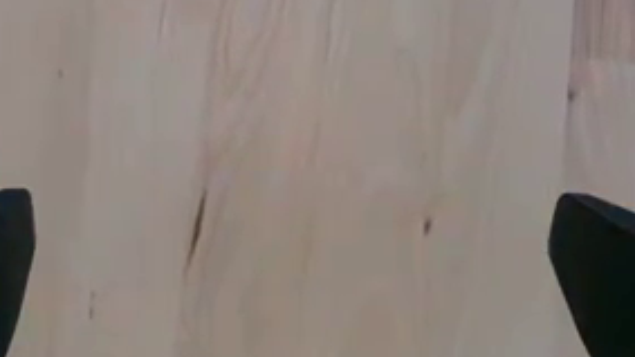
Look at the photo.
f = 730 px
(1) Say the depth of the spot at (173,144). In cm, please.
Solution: 27.9 centimetres or so.
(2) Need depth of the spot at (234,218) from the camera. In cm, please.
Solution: Roughly 28.1 centimetres.
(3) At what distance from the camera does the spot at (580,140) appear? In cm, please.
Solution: Its depth is about 29.0 centimetres.
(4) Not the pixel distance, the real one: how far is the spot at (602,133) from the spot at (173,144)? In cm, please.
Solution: It's about 16.4 centimetres.
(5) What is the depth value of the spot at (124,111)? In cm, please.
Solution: Roughly 27.8 centimetres.
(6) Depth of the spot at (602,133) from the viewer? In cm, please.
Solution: 29.1 centimetres from the camera.
